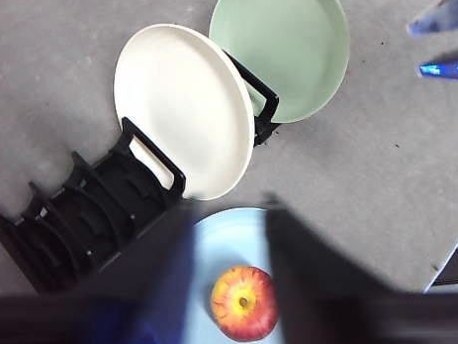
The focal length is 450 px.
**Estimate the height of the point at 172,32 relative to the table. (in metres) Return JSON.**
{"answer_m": 0.160}

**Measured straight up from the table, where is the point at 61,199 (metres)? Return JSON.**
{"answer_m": 0.019}

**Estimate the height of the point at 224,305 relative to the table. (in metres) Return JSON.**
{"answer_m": 0.071}

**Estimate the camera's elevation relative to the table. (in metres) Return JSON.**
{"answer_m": 0.525}

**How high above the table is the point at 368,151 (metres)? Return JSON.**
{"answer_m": 0.000}

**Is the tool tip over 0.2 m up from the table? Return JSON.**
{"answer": true}

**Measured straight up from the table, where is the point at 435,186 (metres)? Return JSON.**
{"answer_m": 0.000}

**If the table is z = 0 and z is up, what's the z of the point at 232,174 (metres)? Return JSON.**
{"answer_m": 0.095}

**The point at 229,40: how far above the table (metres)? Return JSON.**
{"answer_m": 0.064}

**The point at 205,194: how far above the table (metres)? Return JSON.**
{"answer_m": 0.051}

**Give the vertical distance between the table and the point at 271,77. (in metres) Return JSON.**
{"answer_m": 0.057}

